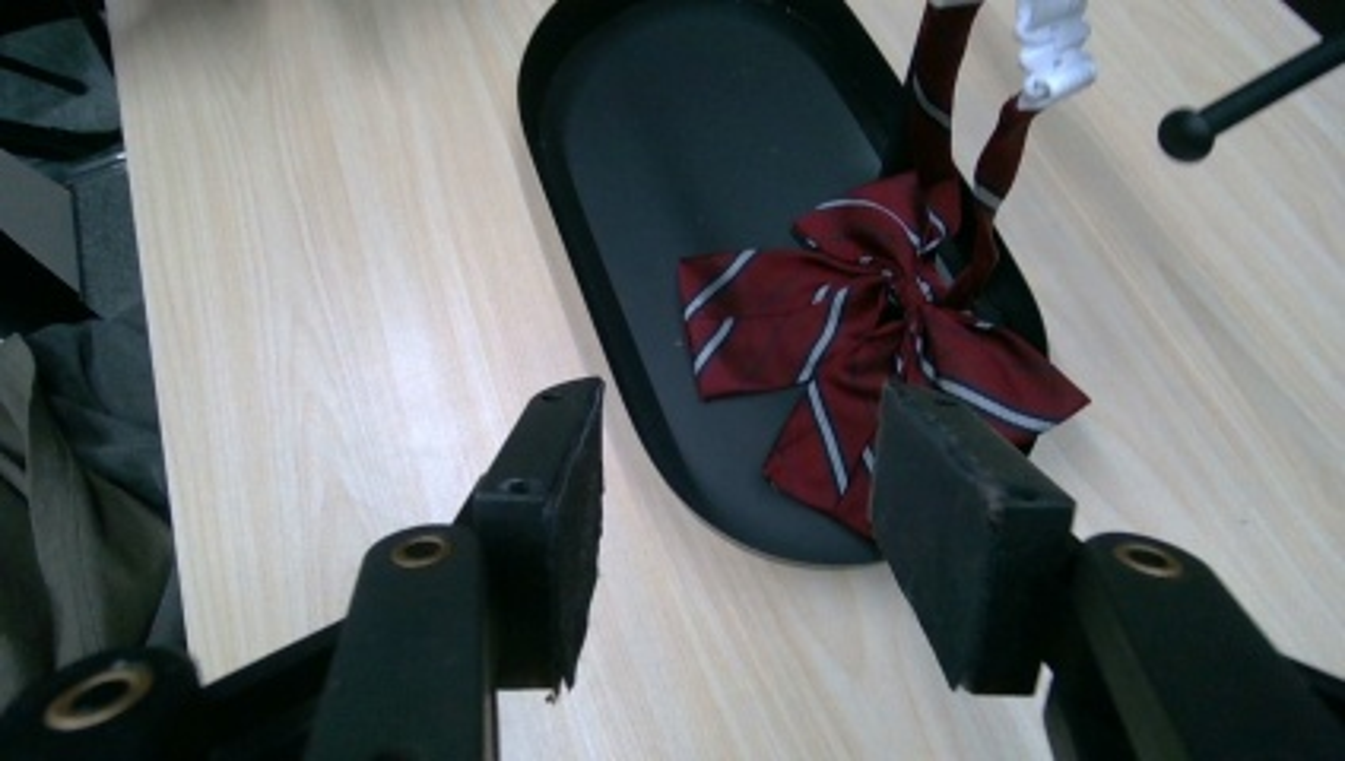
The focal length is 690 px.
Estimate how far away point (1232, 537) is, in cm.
24.8
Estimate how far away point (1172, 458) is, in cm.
25.9
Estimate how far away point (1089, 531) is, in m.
0.253
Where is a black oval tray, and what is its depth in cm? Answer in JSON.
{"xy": [699, 144], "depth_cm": 32.2}
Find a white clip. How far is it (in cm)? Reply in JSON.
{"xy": [1057, 49], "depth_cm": 14.7}
